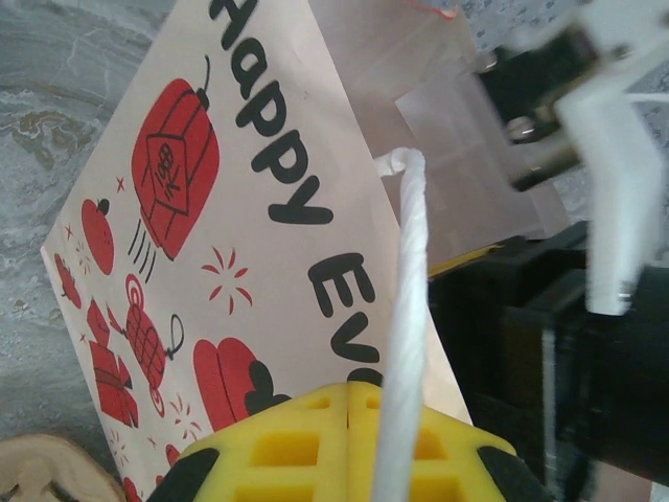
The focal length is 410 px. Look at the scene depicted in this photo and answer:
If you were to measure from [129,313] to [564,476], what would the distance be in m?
0.173

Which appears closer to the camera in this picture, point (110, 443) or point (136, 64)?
point (110, 443)

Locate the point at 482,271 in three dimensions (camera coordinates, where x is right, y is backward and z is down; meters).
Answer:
(0.040, -0.115, 0.006)

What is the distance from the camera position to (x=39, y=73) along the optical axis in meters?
0.329

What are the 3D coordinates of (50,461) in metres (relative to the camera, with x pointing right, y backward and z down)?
(-0.179, -0.251, 0.130)

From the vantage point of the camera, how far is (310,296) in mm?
101

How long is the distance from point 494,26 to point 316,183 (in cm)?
56.8

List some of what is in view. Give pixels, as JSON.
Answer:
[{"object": "white rope handle", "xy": [407, 315]}]

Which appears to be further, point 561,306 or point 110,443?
point 110,443

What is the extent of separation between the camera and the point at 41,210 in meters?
0.306

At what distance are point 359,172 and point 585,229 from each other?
0.315 ft

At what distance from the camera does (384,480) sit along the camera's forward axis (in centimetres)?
5.5

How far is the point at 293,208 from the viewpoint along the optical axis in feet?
0.334

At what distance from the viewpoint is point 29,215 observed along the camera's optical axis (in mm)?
303

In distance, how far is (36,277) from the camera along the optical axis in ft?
0.968

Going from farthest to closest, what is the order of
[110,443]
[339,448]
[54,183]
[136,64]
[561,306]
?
[136,64], [54,183], [110,443], [561,306], [339,448]

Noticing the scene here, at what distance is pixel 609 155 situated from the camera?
0.303ft

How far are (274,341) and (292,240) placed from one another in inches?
1.17
